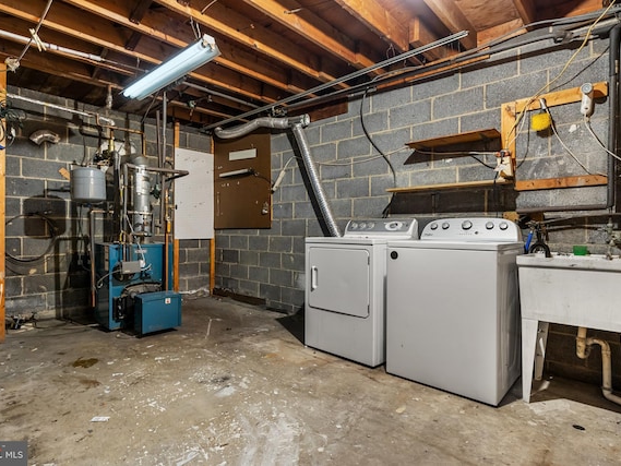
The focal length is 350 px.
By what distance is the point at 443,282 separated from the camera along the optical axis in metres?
2.11

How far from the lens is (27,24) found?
8.51 feet

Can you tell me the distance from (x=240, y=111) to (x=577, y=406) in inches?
167

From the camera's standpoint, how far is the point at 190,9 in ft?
7.55

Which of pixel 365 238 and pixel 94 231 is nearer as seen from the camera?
pixel 365 238

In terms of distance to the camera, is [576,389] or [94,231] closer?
[576,389]

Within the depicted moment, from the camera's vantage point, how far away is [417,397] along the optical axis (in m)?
2.05

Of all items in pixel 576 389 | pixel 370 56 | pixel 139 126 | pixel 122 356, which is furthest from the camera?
pixel 139 126

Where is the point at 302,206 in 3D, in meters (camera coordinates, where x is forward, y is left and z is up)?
(3.90, 0.09, 0.29)

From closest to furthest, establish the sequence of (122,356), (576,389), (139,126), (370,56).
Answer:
(576,389) → (122,356) → (370,56) → (139,126)

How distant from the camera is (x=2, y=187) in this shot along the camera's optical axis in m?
2.77

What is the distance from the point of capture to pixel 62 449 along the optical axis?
151 centimetres

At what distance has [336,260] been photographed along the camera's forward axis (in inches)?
104

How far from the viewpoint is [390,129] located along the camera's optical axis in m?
3.20

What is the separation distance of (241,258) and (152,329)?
1.68 metres

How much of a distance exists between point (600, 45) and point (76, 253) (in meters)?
4.76

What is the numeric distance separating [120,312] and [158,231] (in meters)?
1.40

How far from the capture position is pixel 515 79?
254cm

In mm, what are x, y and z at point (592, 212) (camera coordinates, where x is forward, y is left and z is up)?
(2243, -1765, 130)

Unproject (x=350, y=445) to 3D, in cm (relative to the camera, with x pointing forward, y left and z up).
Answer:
(159, -18, -97)

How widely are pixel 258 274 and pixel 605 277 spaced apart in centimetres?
336

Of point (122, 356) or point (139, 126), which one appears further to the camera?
point (139, 126)

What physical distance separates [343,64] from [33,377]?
3.48 m
